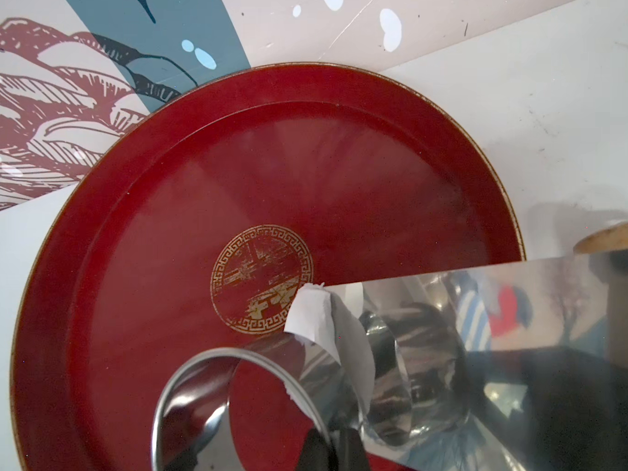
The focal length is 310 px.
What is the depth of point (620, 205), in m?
0.19
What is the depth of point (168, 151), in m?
0.25
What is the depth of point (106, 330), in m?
0.21
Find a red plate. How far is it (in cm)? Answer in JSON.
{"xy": [299, 173], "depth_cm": 22.9}
